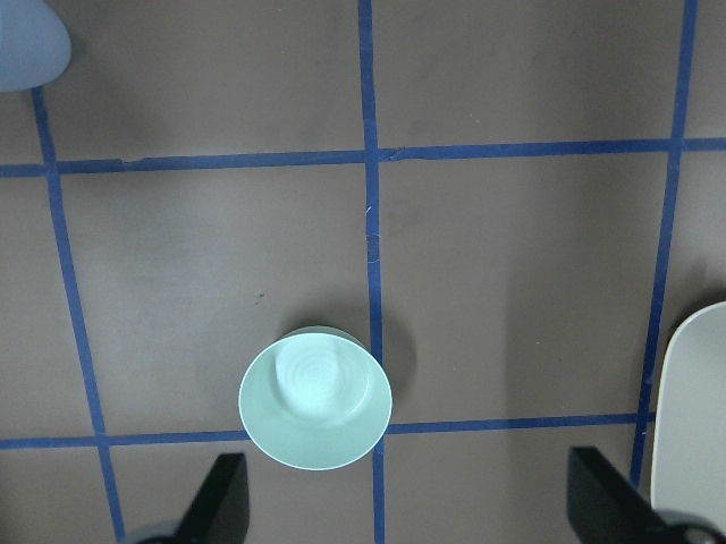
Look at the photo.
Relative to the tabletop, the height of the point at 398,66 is 0.00 m.
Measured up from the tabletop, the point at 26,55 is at 0.07 m.
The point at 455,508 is 0.00 m above the tabletop.
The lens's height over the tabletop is 0.41 m.
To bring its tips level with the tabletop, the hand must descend 0.28 m.
